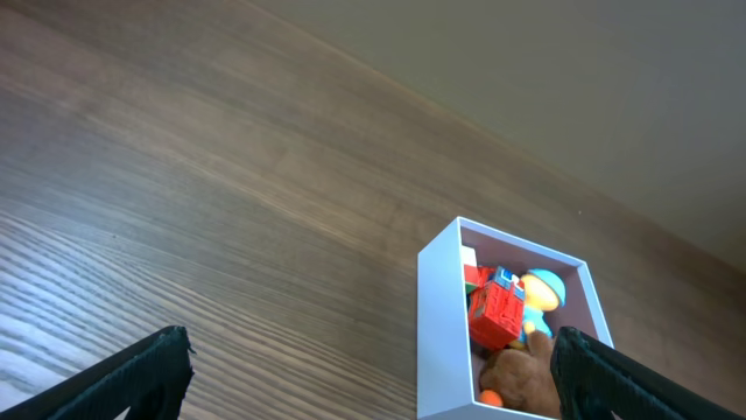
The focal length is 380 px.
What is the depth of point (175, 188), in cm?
39.5
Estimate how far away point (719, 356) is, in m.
0.628
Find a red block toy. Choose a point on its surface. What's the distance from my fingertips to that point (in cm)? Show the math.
Where the fingertips would meet: at (370, 344), depth ≈ 9.5 cm
Red block toy: at (495, 309), depth ≈ 39.1 cm
Ahead = object depth - fingertip depth = 39.1 - 9.5 = 29.6 cm
Right of the fingertips ≈ 12.7 cm
Down from the fingertips ≈ 6.9 cm
Distance = √(ahead² + right² + down²) = √(29.6² + 12.7² + 6.9²) = 32.9 cm
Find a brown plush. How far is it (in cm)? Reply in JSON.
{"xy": [516, 375], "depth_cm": 36.7}
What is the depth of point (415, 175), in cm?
56.5
